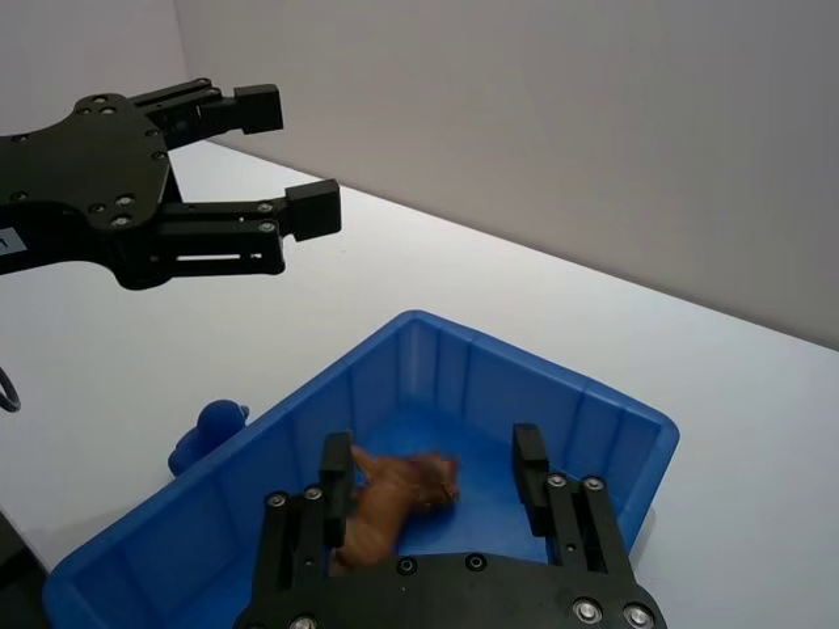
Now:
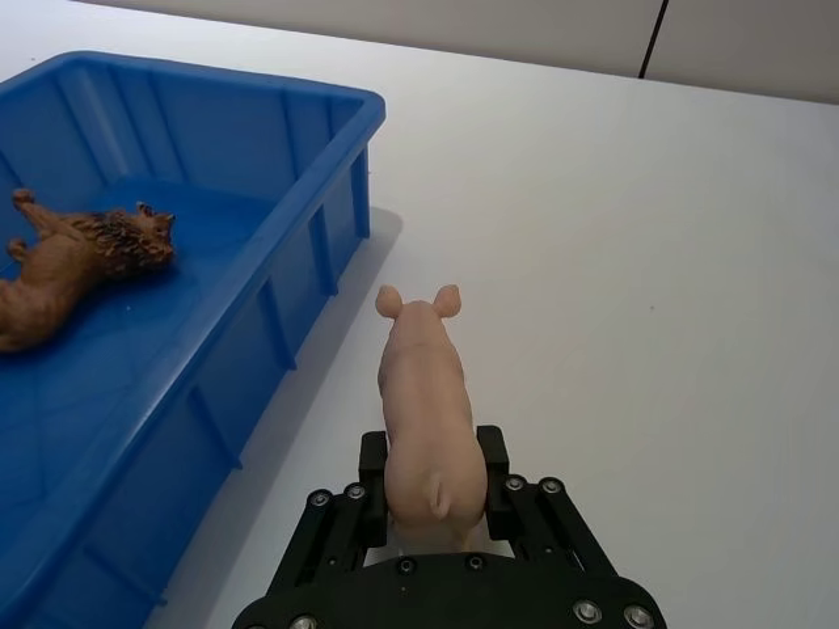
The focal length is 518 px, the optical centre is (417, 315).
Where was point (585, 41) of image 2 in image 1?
out of view
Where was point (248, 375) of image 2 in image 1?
out of view
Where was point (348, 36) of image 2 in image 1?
[597, 266]
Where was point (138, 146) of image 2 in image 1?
[434, 381]
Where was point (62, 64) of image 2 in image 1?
[406, 323]
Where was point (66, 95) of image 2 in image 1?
[400, 342]
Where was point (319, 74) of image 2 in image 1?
[571, 307]
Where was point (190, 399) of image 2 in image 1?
out of view
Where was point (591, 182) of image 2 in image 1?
out of view
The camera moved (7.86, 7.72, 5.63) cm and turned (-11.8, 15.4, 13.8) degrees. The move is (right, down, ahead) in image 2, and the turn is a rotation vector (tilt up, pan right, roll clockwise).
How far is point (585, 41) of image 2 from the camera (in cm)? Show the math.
Match in image 1: out of view, so can't triangulate
Estimated depth ≈ 44.8 cm
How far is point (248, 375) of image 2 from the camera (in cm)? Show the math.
Match in image 1: out of view, so can't triangulate
Estimated depth ≈ 18.5 cm
